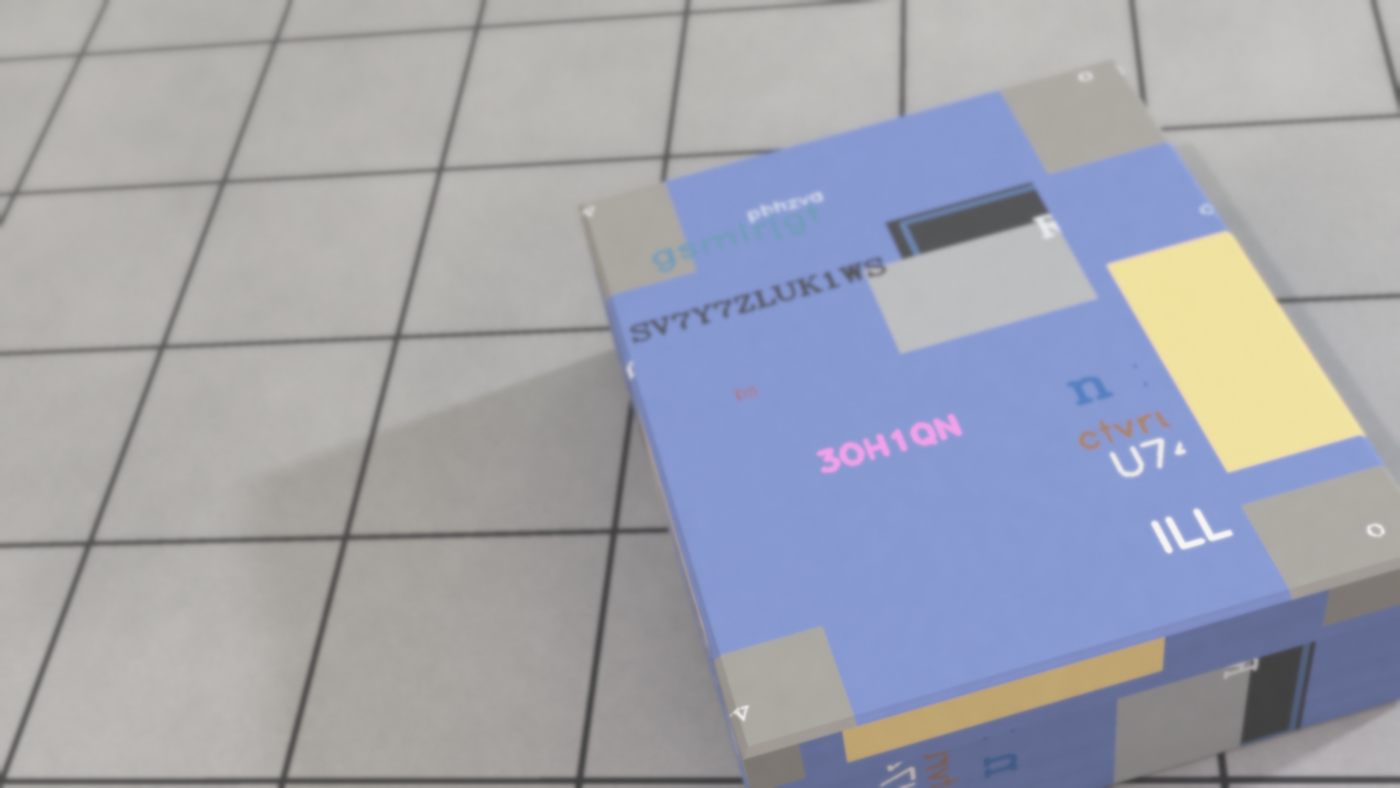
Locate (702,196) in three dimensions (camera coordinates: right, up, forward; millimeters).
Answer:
(0, 25, 237)

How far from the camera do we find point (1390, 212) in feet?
0.842

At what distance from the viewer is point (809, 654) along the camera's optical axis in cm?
18.9

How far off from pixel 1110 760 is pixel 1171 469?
32 mm

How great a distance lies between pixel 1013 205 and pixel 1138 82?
0.216ft

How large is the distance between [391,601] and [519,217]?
71 millimetres

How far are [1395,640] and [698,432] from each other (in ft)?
0.257

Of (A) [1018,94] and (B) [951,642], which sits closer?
(B) [951,642]

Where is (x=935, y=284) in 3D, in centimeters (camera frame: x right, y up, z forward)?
(2.8, 1.3, 22.1)

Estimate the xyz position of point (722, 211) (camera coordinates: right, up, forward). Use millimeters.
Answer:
(3, 23, 235)

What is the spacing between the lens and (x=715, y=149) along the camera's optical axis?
28.6 centimetres

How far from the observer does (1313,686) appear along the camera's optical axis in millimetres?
199

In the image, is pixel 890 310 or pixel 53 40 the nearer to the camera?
pixel 890 310

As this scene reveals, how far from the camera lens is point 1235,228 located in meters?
0.259

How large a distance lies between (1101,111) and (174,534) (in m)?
0.135

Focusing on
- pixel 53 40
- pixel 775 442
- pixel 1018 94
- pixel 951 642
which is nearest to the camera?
pixel 951 642

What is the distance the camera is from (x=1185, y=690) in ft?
0.634

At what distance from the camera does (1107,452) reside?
0.200 metres

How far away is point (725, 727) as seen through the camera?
0.217 metres

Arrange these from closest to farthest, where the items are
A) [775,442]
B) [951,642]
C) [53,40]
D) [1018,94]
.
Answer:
[951,642], [775,442], [1018,94], [53,40]

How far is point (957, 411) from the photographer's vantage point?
0.680 ft

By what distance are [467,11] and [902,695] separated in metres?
0.177
